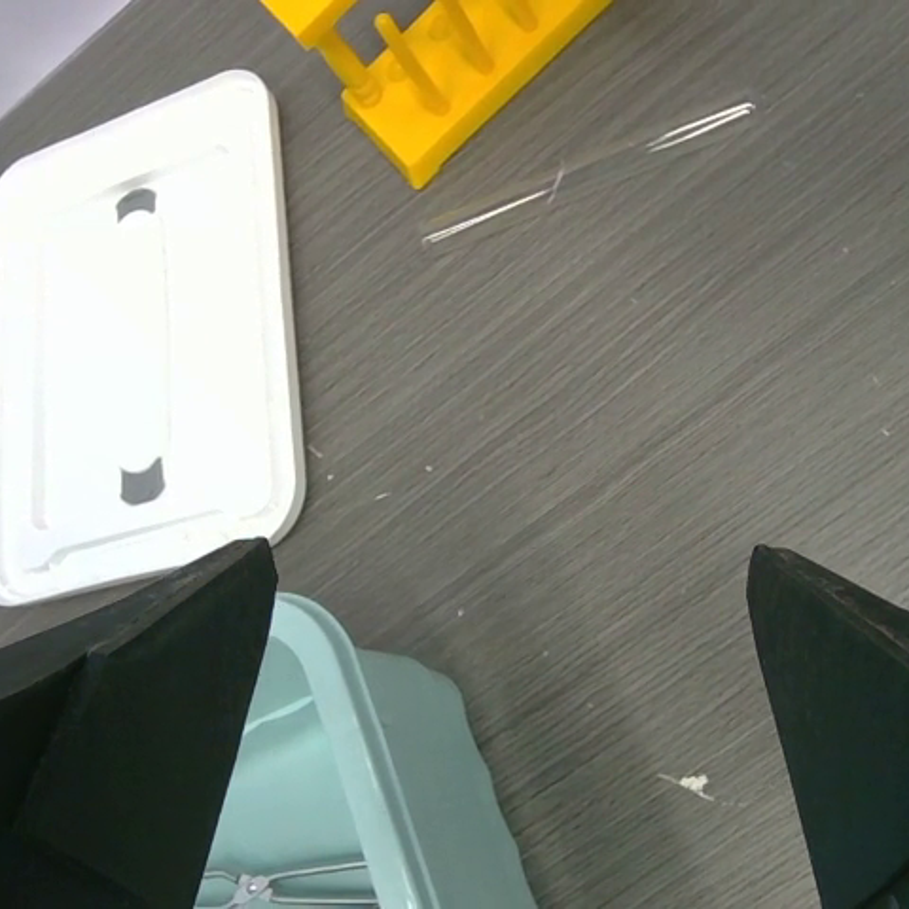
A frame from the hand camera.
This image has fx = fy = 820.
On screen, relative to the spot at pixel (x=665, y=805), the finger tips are higher.
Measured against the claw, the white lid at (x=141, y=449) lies left.
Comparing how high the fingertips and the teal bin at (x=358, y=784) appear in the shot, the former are higher.
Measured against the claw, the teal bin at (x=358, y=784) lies left.
